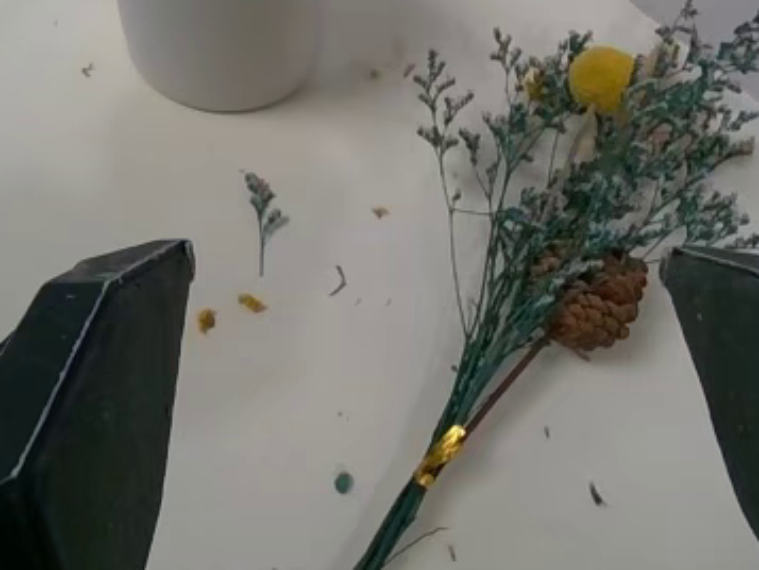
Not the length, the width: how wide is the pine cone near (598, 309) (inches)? Somewhere near 0.9 inches.
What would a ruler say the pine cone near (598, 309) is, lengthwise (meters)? 0.032 meters or so.
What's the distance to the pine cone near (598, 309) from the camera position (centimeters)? Roughly 26.2 centimeters.
